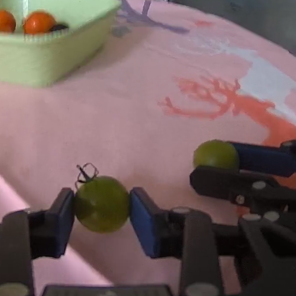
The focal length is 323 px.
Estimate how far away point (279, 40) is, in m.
0.54
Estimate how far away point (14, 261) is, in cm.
7.2
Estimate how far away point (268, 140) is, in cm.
24.5
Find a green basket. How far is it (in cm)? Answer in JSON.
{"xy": [29, 57], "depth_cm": 25.6}
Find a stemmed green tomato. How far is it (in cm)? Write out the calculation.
Position in the image: (101, 204)
Edge pixels: (102, 175), (102, 233)
Size in pixels = 233 − 175 = 58 px
True size ≈ 2.6 cm
Distance from the camera = focal length × true size ÷ size in pixels = 323 × 2.6 ÷ 58 = 14.5 cm
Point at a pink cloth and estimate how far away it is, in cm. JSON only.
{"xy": [55, 118], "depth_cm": 24.8}
